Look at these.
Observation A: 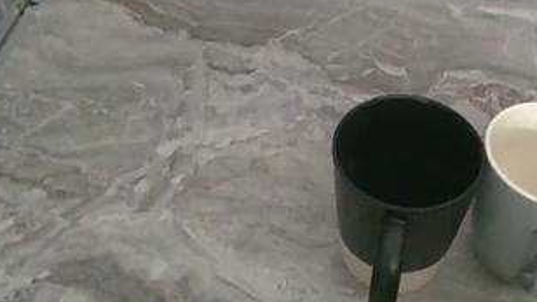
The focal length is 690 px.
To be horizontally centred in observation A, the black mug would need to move left.
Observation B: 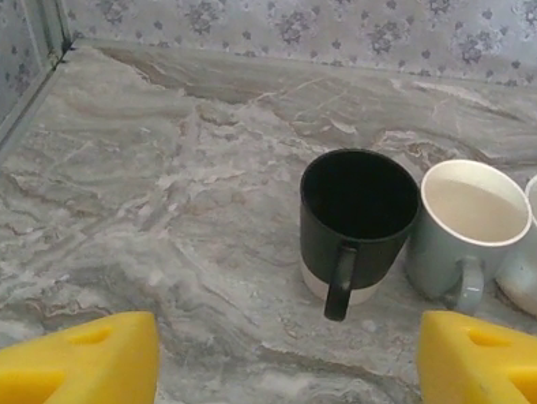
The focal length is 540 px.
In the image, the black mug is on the right.
